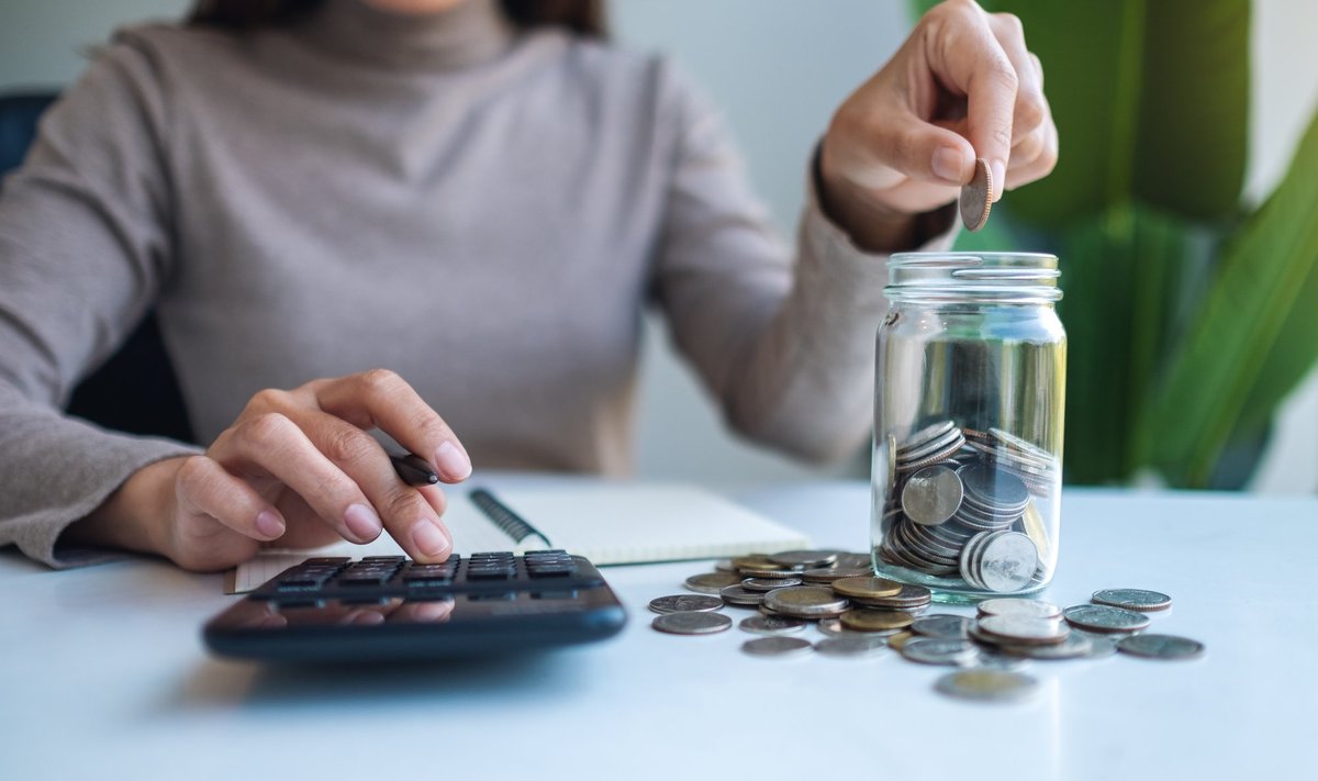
1. Find the depth of the glass jar @ (969, 424). No need to be exact. Say it as you would aloud.
fifty-two centimetres
2. Which one is closer to the lens, the surface at (1035, 151) or the black calculator @ (416, 610), in this image?
the black calculator @ (416, 610)
3. Estimate, in the real 3D scene, the distance from the black calculator @ (416, 610) to the glass jar @ (969, 424). No need to be exact. Say it as you would aloud.
twenty-one centimetres
